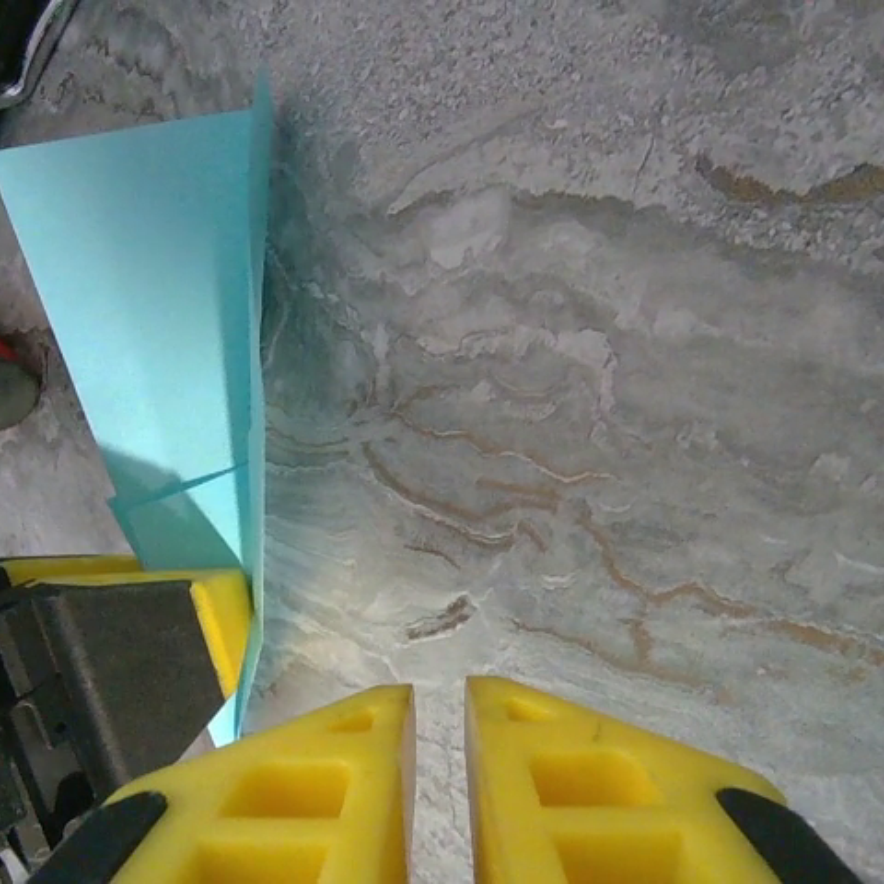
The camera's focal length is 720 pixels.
With respect to the gripper tips, the lateral displacement of the paper plane at pixel (164, 314) is 7.5 centimetres to the left.
Judging by the wrist camera, the tool tip reaches alignment with the paper plane at pixel (164, 314) by moving up.
To be level with the paper plane at pixel (164, 314), the gripper must still advance 12.7 centimetres.
